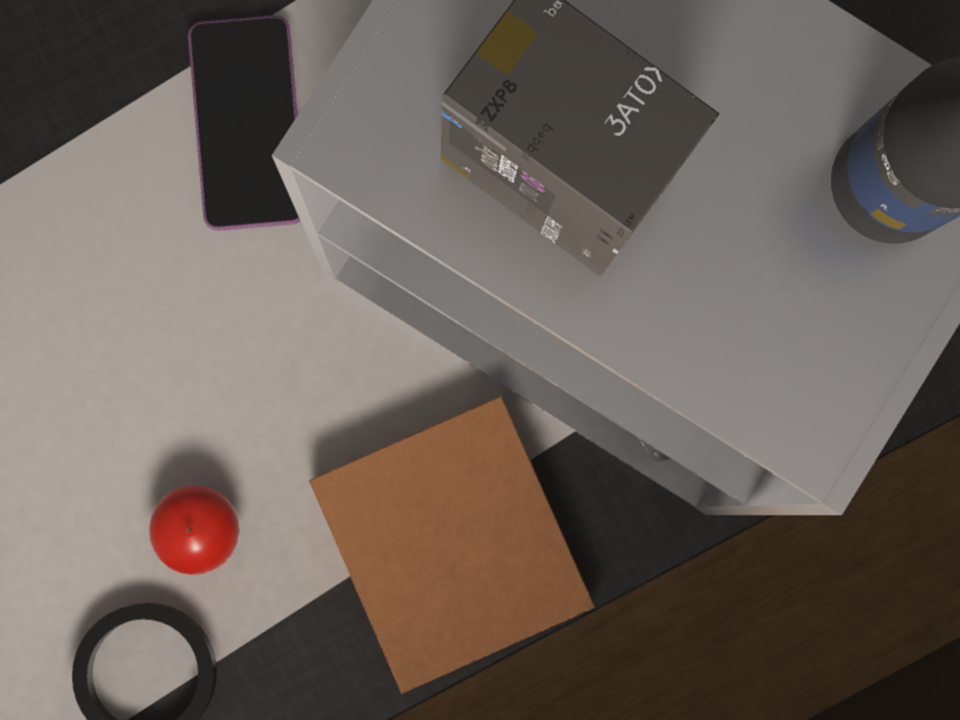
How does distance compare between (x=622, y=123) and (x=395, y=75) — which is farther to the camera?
(x=395, y=75)

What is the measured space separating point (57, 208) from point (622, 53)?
0.721 m

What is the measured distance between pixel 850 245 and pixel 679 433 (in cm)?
25.5

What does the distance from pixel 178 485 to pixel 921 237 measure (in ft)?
2.110

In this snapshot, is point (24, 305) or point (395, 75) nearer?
point (395, 75)

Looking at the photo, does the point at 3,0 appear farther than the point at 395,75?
Yes

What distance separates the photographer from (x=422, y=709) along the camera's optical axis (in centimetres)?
211.9

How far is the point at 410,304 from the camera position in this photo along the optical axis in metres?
1.451

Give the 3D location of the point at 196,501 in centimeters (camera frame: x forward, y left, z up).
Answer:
(139.6, 19.2, -9.6)

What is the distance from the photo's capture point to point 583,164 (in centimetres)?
83.1

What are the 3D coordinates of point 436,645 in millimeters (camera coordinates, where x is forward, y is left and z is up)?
(1403, 30, -195)

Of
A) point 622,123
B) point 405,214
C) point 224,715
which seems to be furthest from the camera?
point 224,715

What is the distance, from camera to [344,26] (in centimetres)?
147.5

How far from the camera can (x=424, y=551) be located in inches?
55.41

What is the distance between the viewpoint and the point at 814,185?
38.87 inches

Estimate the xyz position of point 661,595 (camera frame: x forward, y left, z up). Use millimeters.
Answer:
(2134, -188, -244)

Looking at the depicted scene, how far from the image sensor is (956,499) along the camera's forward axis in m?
2.149

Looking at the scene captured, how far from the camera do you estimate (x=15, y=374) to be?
57.12 inches

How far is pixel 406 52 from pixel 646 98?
0.190 m

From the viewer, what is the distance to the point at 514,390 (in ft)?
4.752

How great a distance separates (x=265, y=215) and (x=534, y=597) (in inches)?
12.94

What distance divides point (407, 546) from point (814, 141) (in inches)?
20.58

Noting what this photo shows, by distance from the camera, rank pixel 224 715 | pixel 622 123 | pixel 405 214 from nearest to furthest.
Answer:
1. pixel 622 123
2. pixel 405 214
3. pixel 224 715
